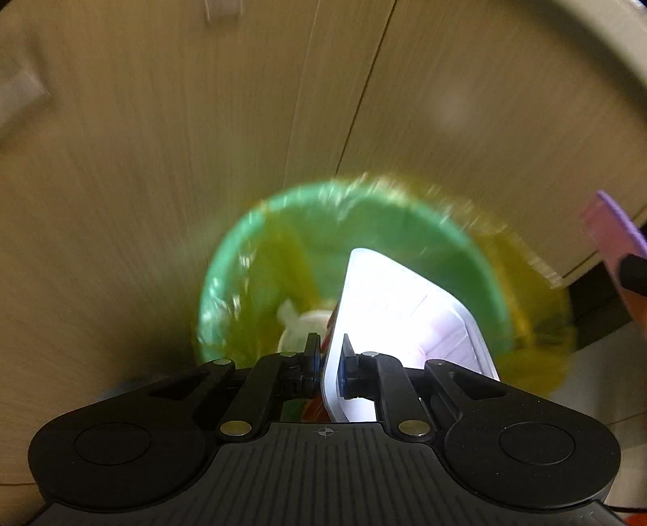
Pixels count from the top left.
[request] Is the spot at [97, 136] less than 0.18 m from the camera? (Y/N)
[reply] Y
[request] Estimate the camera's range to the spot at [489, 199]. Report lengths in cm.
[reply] 31.8 cm from the camera.
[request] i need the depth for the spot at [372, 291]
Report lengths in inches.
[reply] Its depth is about 8.5 in.
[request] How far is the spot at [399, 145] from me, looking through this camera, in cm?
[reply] Its depth is about 31.8 cm.
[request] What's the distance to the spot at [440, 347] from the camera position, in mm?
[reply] It's roughly 190 mm from the lens.
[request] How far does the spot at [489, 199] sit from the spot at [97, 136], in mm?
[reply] Roughly 372 mm in a straight line.
